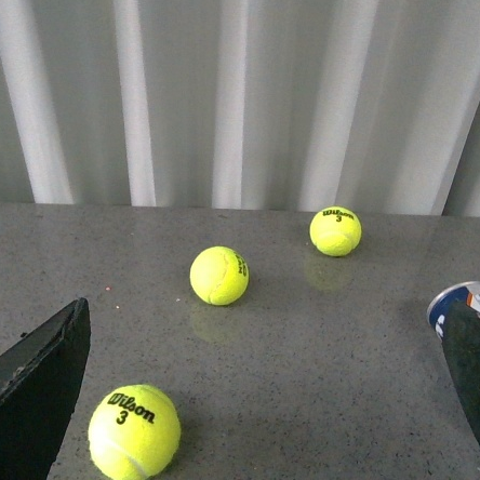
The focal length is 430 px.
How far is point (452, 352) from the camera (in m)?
0.096
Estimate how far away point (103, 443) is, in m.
0.303
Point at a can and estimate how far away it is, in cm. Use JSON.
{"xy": [479, 295], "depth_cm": 40.6}
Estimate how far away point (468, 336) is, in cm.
9.0
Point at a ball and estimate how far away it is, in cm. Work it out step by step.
Location: (133, 425)
Endpoints: (89, 432), (180, 432)
Apparent size = 180 - 89 = 91 px
True size ~ 6.6 cm
Depth = focal length * true size / apparent size = 430 * 6.6 / 91 = 31.2 cm
